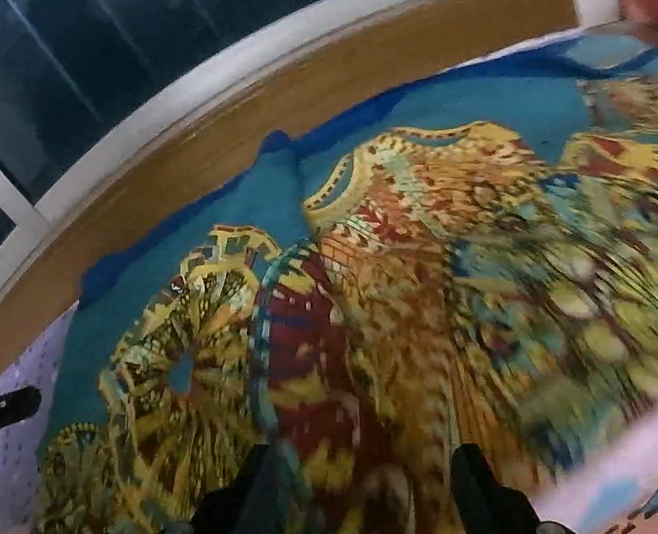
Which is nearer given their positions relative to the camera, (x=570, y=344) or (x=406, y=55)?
(x=570, y=344)

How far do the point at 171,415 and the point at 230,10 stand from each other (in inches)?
19.22

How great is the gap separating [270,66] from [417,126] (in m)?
0.27

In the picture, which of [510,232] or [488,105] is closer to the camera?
[510,232]

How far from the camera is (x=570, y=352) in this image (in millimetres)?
150

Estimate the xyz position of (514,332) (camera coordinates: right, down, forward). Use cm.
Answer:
(8.4, 2.7, 17.1)

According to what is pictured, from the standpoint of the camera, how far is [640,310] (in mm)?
143

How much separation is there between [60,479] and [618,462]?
362 mm

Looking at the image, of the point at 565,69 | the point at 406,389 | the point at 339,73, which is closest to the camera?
the point at 406,389

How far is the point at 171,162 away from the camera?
43.6 centimetres

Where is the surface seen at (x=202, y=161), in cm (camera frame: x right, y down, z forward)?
(-14.3, -12.4, 44.4)

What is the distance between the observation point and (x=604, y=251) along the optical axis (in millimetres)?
174

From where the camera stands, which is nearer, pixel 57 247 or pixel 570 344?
pixel 570 344

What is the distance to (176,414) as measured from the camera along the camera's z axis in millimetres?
219

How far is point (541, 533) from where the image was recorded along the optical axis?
6.0cm

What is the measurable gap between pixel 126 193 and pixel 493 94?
39.6 centimetres

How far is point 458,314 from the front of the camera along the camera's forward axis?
192 mm

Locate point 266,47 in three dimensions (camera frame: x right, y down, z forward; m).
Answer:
(-0.085, -0.296, 0.486)

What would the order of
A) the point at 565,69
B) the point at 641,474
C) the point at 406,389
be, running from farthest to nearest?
the point at 565,69 → the point at 406,389 → the point at 641,474

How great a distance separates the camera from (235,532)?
72mm

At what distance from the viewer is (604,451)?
0.12 m

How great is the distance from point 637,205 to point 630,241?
1.22 inches

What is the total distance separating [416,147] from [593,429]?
24.0 centimetres
